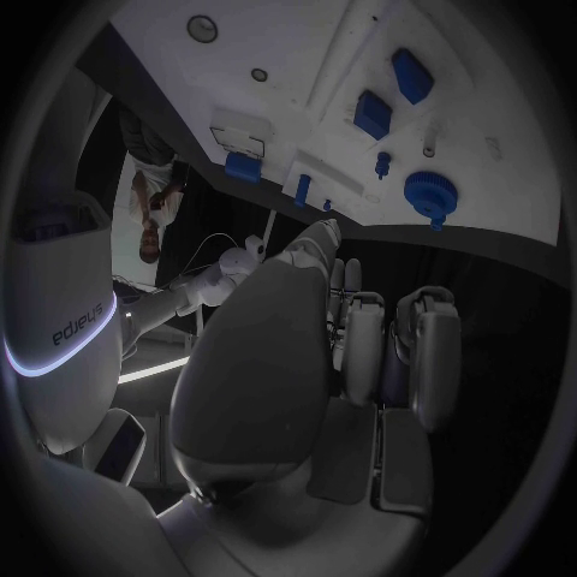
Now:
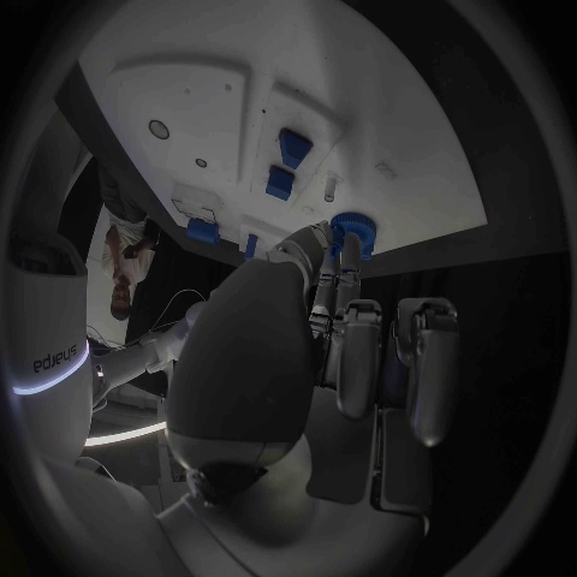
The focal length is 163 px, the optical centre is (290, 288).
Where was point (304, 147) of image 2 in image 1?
[426, 82]
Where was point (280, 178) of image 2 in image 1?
[376, 110]
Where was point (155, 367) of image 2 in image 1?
[185, 310]
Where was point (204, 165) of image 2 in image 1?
[264, 78]
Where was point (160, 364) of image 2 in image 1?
[190, 308]
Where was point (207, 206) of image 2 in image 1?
[256, 135]
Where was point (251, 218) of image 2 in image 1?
[308, 155]
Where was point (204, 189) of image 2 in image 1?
[254, 115]
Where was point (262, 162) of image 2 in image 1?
[356, 84]
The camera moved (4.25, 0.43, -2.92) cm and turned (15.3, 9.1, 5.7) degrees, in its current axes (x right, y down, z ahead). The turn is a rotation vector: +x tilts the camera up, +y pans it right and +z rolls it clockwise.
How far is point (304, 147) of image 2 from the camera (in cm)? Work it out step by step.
Same point in image 1: (426, 82)
Lens distortion: too large to triangulate
Estimated depth ~ 9.7 cm
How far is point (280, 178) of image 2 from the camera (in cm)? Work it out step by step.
Same point in image 1: (376, 110)
Lens distortion: too large to triangulate
Estimated depth ~ 13.1 cm
